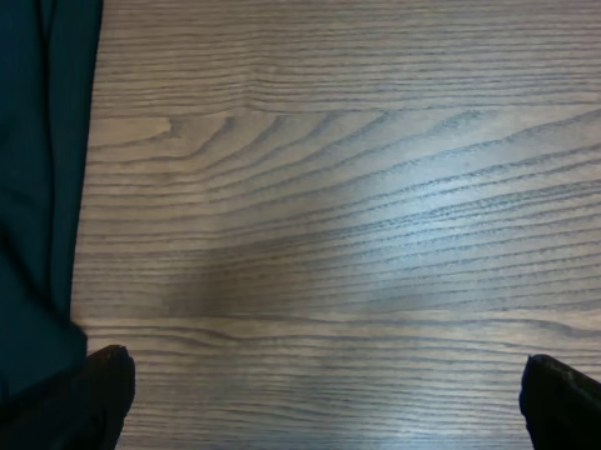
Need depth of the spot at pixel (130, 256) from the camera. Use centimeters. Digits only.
25.5
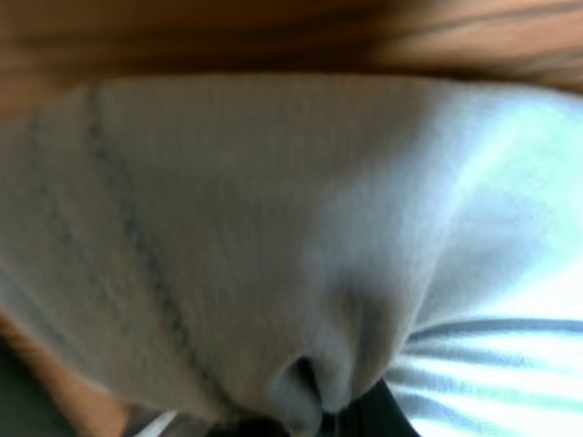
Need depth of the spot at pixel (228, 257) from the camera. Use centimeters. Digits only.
7.8
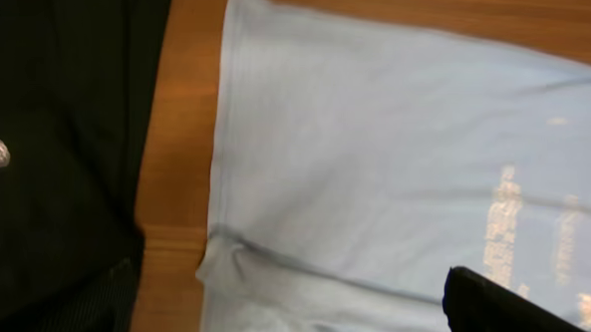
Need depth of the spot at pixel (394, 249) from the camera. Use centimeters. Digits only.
28.6
